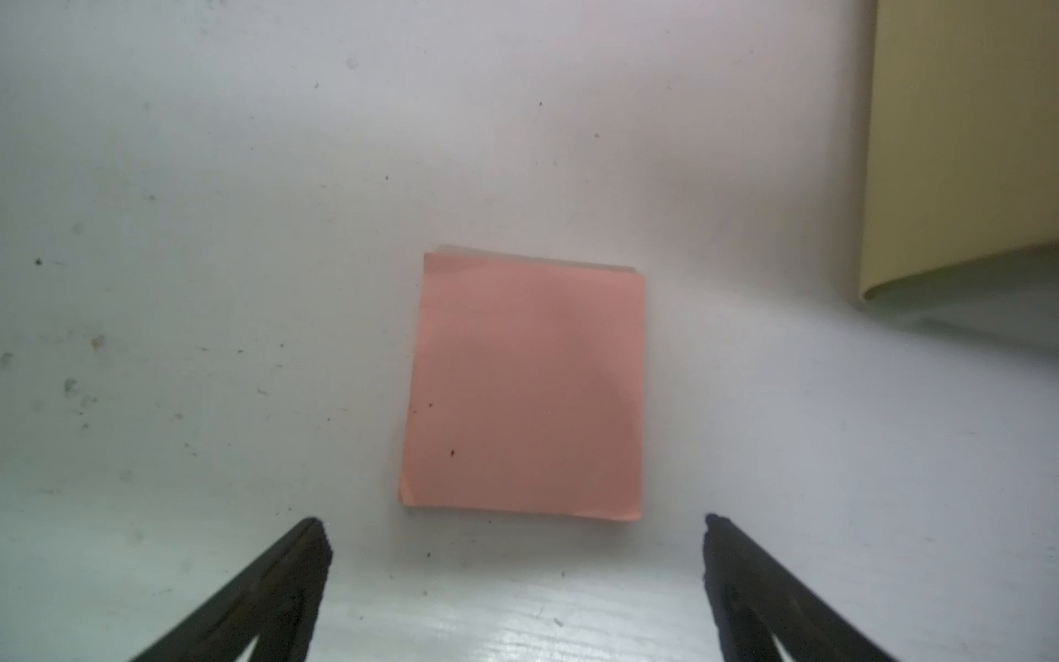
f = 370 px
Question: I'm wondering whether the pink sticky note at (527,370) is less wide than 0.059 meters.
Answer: no

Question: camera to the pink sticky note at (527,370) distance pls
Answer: Roughly 0.123 meters from the viewpoint.

